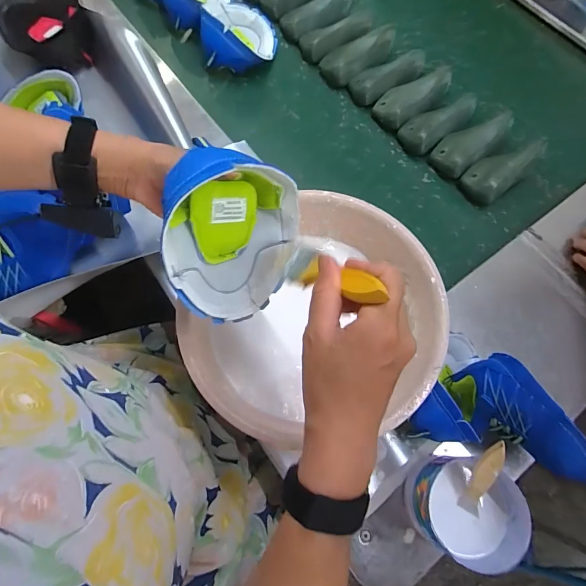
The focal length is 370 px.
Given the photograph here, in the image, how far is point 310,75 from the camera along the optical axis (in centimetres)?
78.6

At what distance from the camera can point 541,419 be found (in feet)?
1.298

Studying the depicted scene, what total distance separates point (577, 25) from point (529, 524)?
1.110m

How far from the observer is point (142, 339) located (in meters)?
0.572

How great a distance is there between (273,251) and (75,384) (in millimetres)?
217

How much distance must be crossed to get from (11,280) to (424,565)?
2.048 ft

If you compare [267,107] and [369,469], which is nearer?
[369,469]

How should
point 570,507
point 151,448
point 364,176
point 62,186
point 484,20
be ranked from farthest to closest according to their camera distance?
point 570,507
point 484,20
point 364,176
point 62,186
point 151,448

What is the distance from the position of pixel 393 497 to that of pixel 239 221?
15.98 inches

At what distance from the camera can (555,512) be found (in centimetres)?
117.7

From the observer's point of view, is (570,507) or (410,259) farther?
(570,507)

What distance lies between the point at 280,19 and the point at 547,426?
0.890 metres

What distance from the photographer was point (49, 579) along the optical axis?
16.7 cm

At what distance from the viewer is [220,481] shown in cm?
45.3

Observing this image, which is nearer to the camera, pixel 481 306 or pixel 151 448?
pixel 151 448

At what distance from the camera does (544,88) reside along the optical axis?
0.769 metres

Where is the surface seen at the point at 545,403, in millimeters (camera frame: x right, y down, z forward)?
(268, 117, 390)

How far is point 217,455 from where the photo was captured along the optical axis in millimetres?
478

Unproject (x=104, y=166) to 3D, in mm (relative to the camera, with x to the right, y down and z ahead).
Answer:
(-177, -119, 346)

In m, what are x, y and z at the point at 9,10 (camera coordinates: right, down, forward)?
(-0.522, -0.519, 0.677)

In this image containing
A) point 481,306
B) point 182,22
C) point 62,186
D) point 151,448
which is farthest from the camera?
point 182,22

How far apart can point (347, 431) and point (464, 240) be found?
52.1 cm

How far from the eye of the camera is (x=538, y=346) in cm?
55.1
